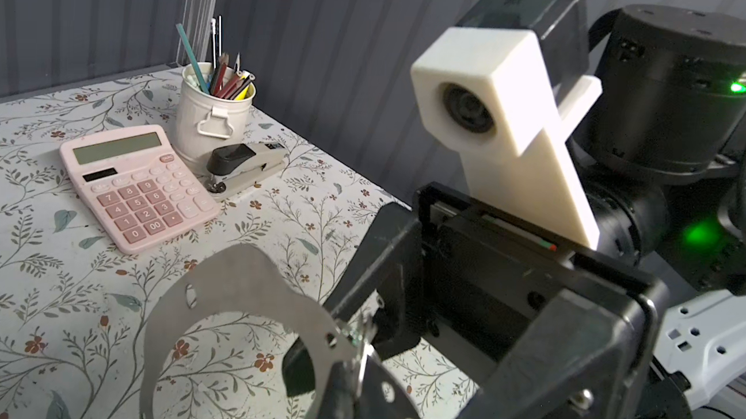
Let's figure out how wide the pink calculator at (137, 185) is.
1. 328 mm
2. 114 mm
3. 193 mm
2
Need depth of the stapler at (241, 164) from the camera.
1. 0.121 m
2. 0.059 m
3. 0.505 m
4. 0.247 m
3
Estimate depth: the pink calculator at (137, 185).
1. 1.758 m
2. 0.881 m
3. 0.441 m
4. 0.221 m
3
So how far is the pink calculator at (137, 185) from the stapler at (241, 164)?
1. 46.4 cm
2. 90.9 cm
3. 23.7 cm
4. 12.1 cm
4
